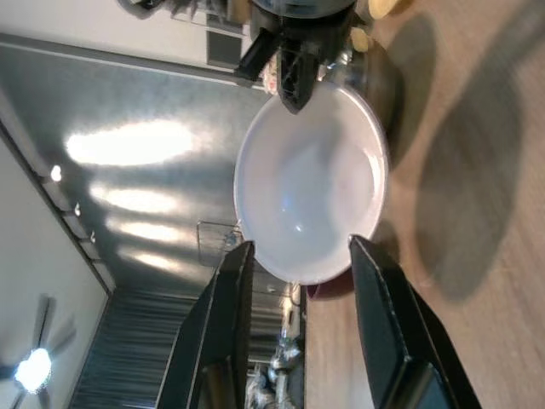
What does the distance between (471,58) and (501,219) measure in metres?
0.117

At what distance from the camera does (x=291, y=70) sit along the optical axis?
24.5cm

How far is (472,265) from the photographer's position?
0.613 feet

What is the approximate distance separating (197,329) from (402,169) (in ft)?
0.874

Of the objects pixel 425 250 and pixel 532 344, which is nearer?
pixel 532 344

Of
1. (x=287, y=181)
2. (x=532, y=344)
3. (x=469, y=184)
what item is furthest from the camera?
(x=287, y=181)

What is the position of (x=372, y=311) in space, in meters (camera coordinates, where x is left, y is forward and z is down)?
(-0.023, 0.082, 0.026)

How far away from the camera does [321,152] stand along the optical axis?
0.295 m

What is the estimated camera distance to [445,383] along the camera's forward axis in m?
0.062

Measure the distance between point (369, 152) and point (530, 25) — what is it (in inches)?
4.56

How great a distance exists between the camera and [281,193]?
0.945 feet

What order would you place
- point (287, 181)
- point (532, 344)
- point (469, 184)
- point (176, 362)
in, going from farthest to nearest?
point (287, 181) → point (469, 184) → point (532, 344) → point (176, 362)

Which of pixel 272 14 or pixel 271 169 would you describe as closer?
pixel 272 14

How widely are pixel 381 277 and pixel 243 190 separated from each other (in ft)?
0.710

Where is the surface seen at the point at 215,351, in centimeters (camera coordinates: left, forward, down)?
(1.2, 6.7, 2.9)

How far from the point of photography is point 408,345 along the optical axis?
0.221 feet

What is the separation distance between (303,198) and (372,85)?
0.148 meters

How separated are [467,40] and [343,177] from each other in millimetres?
126

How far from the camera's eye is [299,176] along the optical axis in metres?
0.297

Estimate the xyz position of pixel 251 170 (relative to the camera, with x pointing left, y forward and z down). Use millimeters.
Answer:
(21, 303, -28)

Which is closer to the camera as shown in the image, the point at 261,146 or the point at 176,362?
the point at 176,362

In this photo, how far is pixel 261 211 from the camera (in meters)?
0.285

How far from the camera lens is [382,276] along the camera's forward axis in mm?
84
